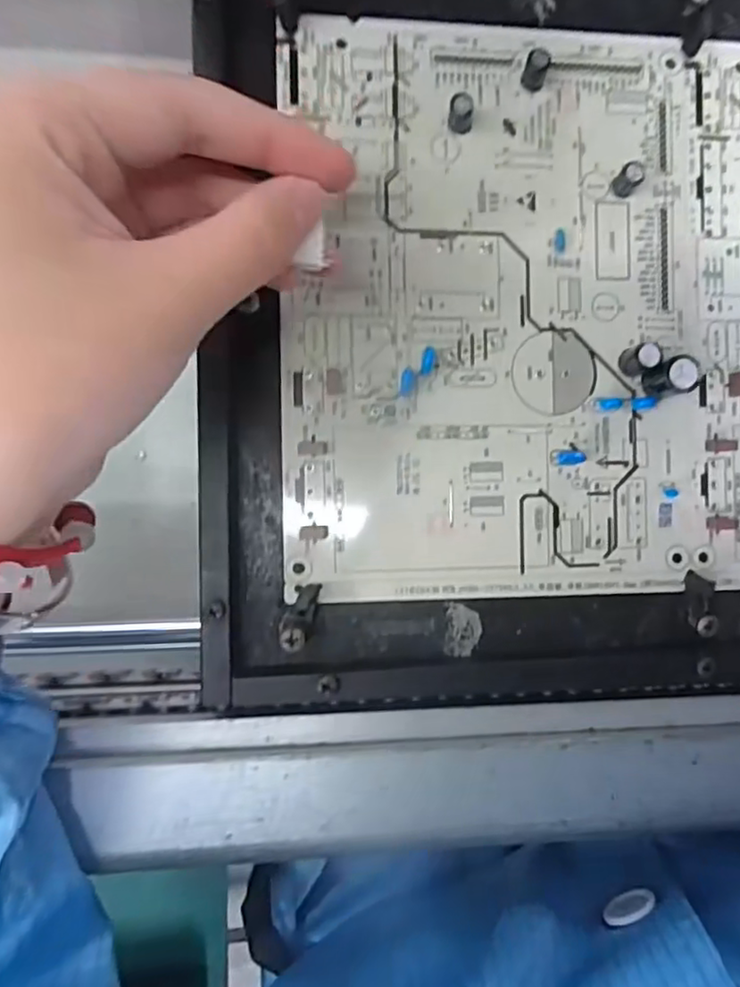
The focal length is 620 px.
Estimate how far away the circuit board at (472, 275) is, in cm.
21.2
